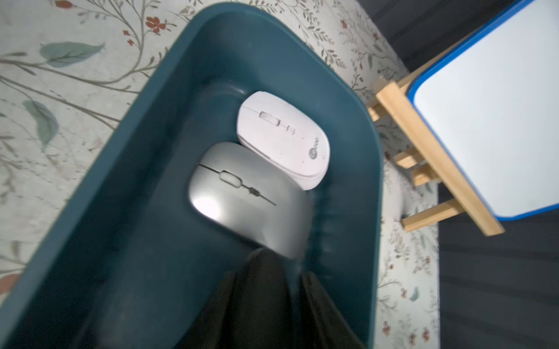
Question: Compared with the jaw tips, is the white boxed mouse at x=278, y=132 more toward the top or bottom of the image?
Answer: top

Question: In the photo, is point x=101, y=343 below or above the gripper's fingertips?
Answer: below

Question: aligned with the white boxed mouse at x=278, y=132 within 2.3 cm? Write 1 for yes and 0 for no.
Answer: 0

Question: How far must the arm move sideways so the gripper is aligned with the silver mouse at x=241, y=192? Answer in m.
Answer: 0.021 m left

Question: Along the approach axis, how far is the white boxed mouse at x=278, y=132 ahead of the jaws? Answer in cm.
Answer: about 8.9 cm

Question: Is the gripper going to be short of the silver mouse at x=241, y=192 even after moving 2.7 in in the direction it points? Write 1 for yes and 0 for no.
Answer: 0

